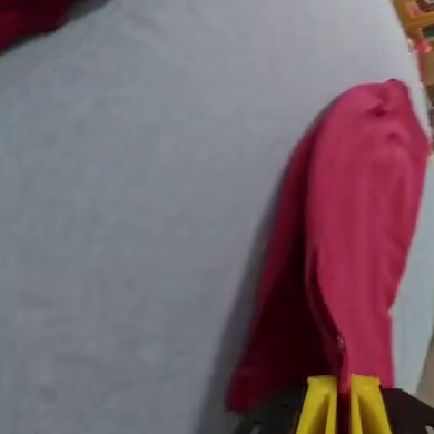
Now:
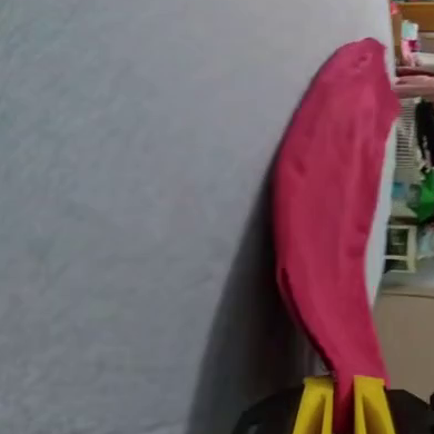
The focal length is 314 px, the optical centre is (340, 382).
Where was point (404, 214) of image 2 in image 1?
out of view
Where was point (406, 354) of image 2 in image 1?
out of view
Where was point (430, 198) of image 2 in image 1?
out of view
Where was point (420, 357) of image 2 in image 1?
out of view
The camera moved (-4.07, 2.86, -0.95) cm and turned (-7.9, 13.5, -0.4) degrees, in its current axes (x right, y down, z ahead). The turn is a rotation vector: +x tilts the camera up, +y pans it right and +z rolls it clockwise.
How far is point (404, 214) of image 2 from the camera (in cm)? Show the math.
In image 1: out of view, so can't triangulate
Depth by eye ≈ 175.7 cm
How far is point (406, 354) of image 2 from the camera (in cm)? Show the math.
In image 1: out of view, so can't triangulate
Depth by eye ≈ 221.0 cm
